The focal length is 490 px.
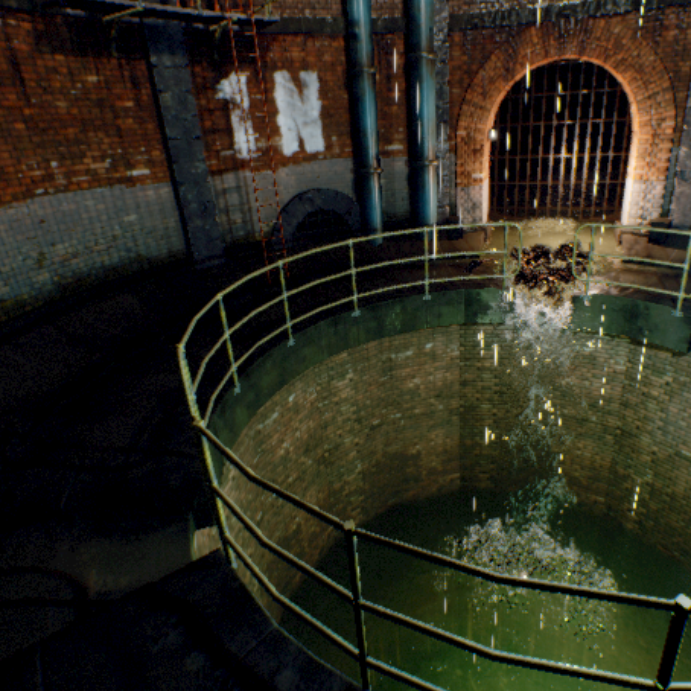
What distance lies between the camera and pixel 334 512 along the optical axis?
1013 centimetres

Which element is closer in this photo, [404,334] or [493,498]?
[404,334]

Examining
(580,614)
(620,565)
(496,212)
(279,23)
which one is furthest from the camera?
(496,212)

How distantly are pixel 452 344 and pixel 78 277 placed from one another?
22.2 feet

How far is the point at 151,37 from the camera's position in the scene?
818 cm

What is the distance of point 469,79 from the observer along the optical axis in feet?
34.0

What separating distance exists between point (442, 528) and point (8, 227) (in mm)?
10362

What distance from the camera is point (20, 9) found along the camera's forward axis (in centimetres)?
683

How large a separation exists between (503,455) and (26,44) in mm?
11044

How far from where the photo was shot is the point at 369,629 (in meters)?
12.1

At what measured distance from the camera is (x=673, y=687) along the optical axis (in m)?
2.06

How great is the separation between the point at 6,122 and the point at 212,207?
3450 mm

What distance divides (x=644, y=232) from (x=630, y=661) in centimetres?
956

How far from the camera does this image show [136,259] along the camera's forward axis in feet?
29.8

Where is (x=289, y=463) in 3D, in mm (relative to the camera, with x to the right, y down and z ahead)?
(-914, 2012, 8611)

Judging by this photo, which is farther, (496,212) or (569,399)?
(496,212)

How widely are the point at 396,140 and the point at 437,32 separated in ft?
7.58

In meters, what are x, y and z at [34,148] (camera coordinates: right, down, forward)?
(-4.49, -2.89, 7.34)

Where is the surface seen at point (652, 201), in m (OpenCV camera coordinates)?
(6.60, -3.09, 9.81)

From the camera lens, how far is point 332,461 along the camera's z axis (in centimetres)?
966

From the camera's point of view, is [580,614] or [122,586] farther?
[580,614]

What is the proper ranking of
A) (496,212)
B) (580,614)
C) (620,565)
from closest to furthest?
(620,565) → (580,614) → (496,212)

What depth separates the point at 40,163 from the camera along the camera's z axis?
7448mm
